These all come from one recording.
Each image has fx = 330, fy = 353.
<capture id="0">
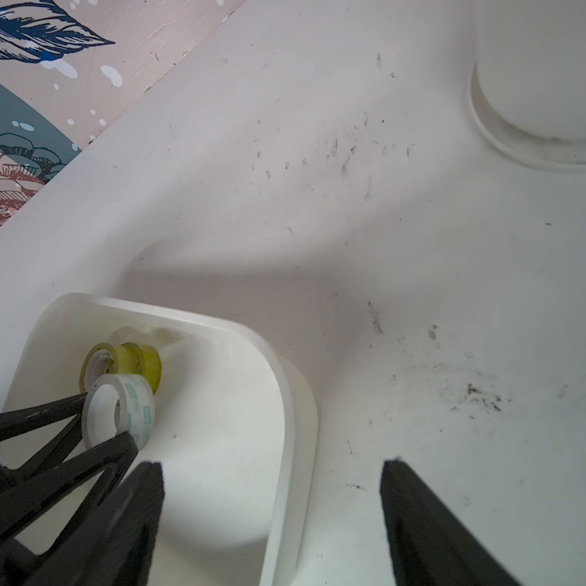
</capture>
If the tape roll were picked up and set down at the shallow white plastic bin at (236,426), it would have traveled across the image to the right.
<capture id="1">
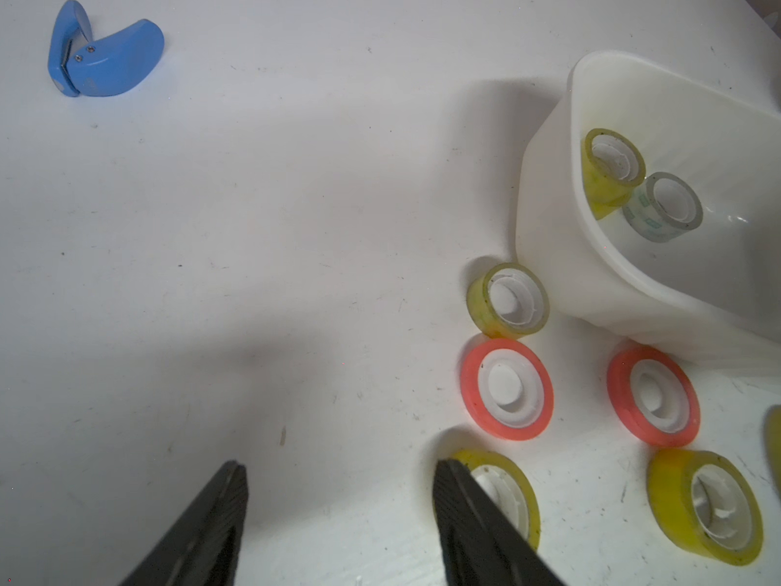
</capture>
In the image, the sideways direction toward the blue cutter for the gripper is left.
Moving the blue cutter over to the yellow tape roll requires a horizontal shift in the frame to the right.
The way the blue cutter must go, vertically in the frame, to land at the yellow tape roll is down.
